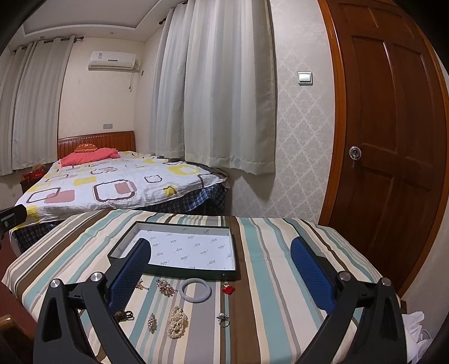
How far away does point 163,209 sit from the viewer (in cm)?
98.6

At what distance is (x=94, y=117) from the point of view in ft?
6.811

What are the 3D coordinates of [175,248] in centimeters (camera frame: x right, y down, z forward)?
(-14.5, 19.5, 47.3)

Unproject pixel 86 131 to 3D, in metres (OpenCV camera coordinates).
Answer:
(-2.193, -0.853, 2.012)

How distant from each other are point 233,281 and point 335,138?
0.831 m

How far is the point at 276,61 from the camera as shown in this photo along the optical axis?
0.881 m

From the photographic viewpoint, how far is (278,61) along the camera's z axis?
2.850ft

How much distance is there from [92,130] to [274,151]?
273.6 centimetres

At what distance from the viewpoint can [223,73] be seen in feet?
3.526

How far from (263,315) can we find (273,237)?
322 mm

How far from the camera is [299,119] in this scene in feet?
2.907

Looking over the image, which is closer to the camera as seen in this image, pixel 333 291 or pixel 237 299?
pixel 333 291

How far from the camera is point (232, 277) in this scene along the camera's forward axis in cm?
36.1

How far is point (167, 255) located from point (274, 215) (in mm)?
820

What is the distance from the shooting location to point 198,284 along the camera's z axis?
34.2 cm

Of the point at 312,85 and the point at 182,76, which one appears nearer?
the point at 312,85

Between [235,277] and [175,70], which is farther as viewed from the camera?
[175,70]

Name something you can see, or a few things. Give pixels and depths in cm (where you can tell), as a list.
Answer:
- pearl bracelet (177, 326)
- pale bangle (195, 290)
- small rhinestone brooch (152, 323): 21.9 cm
- ring (223, 321)
- tray (179, 226): 55.1 cm
- wooden door (394, 157)
